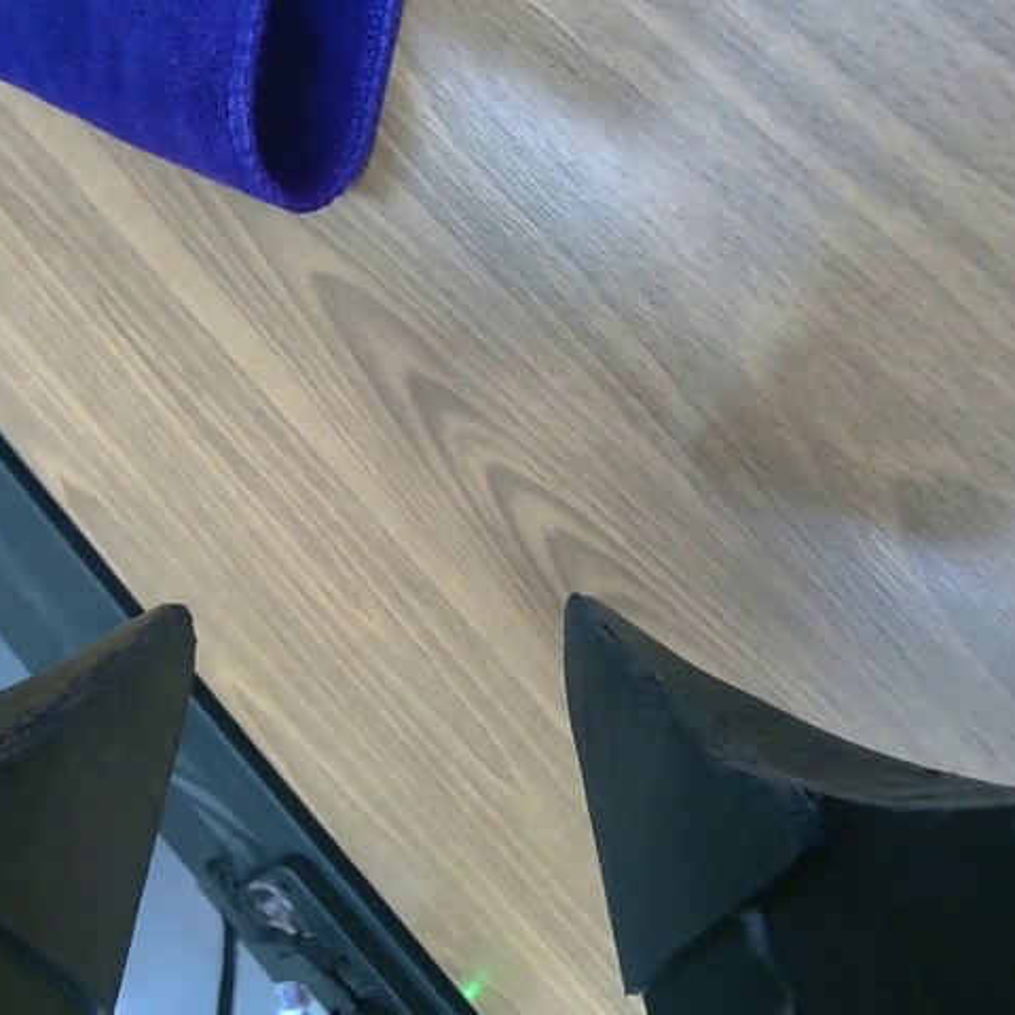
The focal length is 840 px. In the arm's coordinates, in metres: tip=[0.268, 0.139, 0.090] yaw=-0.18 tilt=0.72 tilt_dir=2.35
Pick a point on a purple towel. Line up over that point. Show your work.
Purple towel: pixel (259, 94)
Where the gripper would land: (544, 490)
Error right in the image ~ -0.066 m
Error up in the image ~ 0.084 m
Image right, in the arm's axes = (cos(yaw), sin(yaw)) = (cos(-0.18), sin(-0.18)) = (0.984, -0.179)
Image up, in the arm's axes = (-sin(yaw), cos(yaw)) = (0.179, 0.984)
Move = error right * image right + error up * image up = -0.066 * (0.984, -0.179) + 0.084 * (0.179, 0.984) = (-0.050, 0.094) m
New position = tip + move = (0.268, 0.139) + (-0.050, 0.094) = (0.218, 0.233) m
Length of the move = sqrt((-0.050)**2 + 0.094**2) = 0.106 m
Lined up before the move (within 0.02 m)? 0.106 >= 0.02, so no
